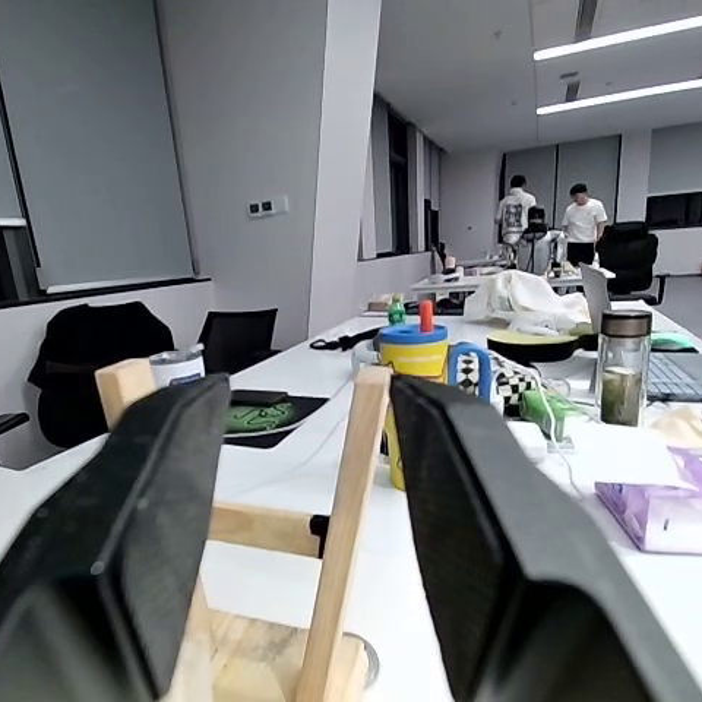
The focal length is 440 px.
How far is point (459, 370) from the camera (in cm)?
58.4
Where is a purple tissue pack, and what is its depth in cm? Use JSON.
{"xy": [701, 519], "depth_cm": 41.4}
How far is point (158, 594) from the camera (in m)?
0.066
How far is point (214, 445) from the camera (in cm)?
9.2
